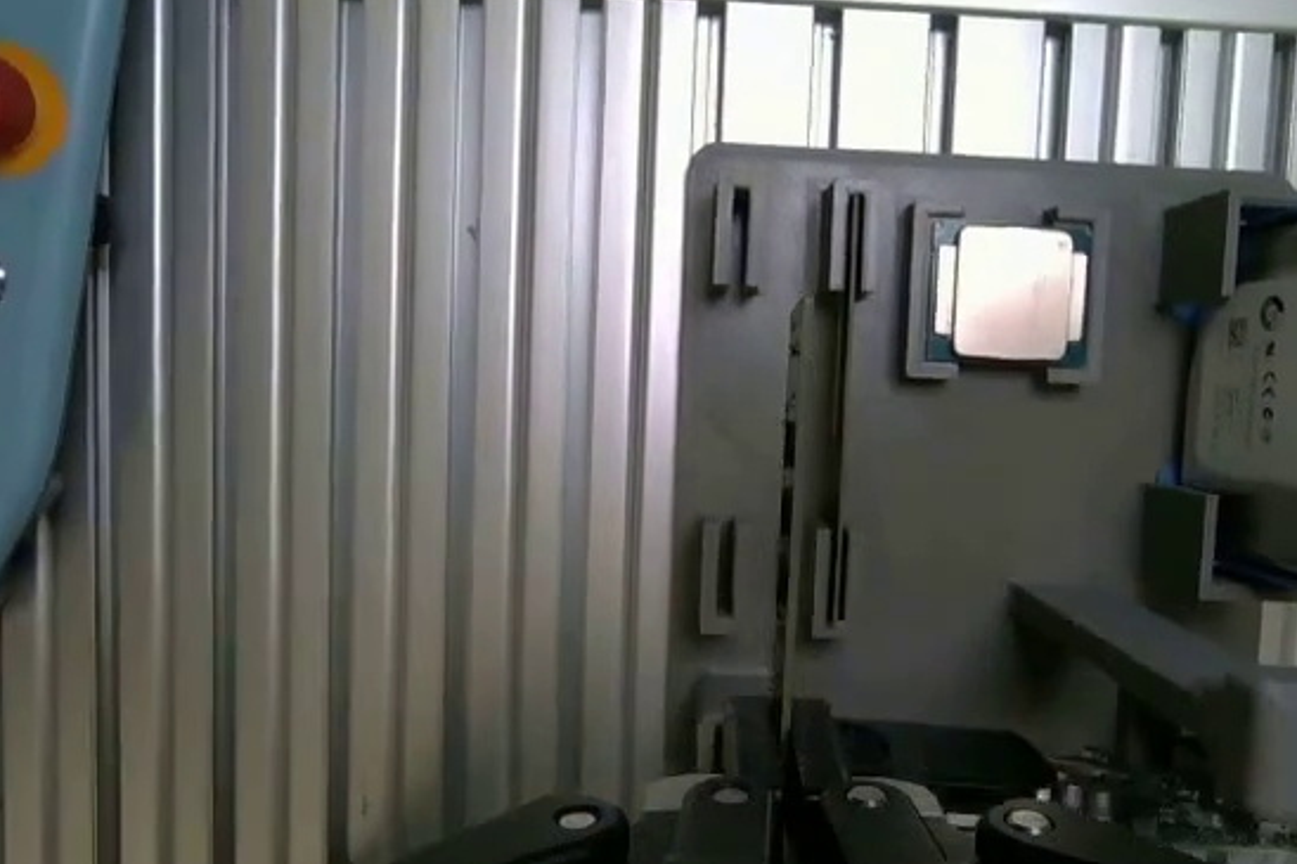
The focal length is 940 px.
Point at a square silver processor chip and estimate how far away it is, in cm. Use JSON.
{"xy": [1014, 285], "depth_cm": 29.9}
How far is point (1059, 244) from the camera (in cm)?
29.8
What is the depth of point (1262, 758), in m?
0.184
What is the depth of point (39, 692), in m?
0.315
